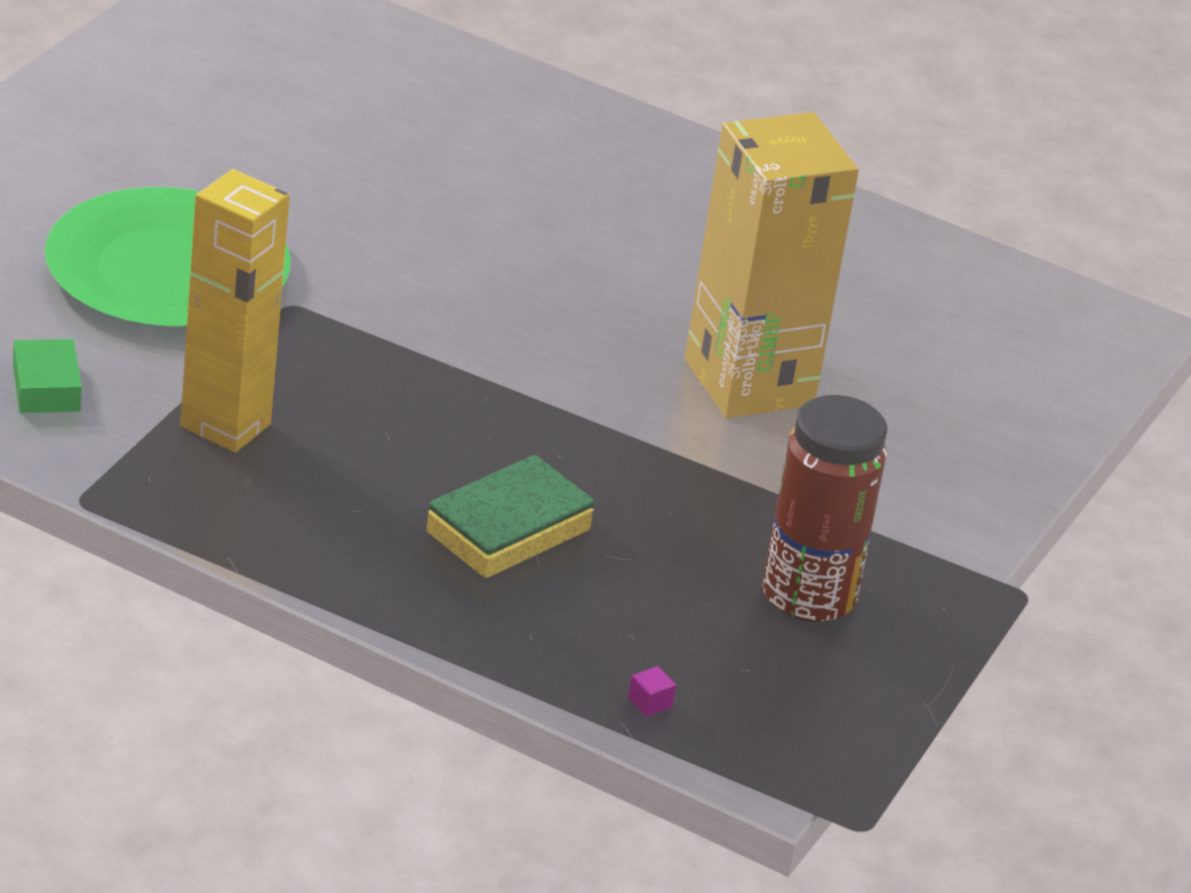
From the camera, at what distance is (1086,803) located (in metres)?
3.626

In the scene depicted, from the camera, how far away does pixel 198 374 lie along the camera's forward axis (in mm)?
2488

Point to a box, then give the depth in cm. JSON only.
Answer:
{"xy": [770, 263], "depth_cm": 252.9}

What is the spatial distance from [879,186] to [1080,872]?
3.712ft

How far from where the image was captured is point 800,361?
2593 mm

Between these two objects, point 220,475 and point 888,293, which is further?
point 888,293

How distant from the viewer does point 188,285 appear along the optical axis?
2.643m

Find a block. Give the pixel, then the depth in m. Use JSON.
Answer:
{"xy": [47, 375], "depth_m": 2.516}

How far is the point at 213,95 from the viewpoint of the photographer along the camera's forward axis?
2.845 metres

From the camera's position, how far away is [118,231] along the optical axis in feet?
8.797

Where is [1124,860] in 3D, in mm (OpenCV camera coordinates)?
(485, 380, 3568)

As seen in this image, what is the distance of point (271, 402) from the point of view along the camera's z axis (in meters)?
2.521

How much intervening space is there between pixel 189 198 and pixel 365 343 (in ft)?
0.620

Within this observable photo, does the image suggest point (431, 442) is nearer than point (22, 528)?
Yes

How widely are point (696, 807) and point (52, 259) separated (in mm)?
639

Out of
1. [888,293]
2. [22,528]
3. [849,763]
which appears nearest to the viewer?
[849,763]

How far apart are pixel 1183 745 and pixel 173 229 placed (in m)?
1.395

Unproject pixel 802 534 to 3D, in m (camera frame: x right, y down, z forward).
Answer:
(0.127, 0.054, 2.393)

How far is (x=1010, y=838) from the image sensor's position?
357.4 cm
